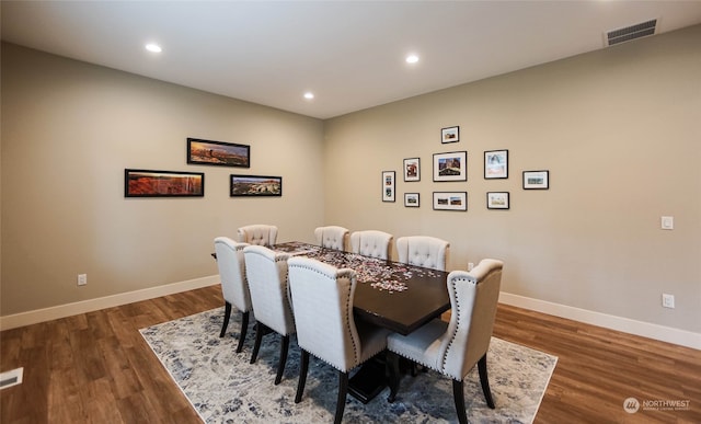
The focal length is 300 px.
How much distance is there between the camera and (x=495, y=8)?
246 cm

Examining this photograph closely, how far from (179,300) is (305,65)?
3.43 meters

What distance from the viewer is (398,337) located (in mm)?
1991

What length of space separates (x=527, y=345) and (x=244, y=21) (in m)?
3.92

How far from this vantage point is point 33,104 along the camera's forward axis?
10.5 feet

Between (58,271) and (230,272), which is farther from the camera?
(58,271)

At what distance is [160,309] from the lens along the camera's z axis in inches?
145

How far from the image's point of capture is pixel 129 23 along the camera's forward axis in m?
2.68

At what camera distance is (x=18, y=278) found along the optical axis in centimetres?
318

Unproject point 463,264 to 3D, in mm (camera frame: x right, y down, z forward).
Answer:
(1596, 740, 4215)

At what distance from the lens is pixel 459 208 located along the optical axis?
166 inches

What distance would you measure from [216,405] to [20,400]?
4.46 ft

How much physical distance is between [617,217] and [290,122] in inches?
194

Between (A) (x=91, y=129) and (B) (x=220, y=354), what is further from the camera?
(A) (x=91, y=129)

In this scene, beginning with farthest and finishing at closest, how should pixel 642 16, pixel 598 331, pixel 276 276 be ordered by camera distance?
pixel 598 331 > pixel 642 16 > pixel 276 276

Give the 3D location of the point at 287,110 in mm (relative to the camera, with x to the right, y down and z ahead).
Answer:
(-1148, -1857, 5457)

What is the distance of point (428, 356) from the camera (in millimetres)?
1805

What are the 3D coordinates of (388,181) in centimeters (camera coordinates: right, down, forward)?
(64, -52, 506)

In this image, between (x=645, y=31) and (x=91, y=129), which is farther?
(x=91, y=129)

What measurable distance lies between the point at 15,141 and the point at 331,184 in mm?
4283

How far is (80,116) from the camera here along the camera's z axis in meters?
3.50

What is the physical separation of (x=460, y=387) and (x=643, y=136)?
3.09 meters

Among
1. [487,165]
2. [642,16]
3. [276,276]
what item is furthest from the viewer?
[487,165]
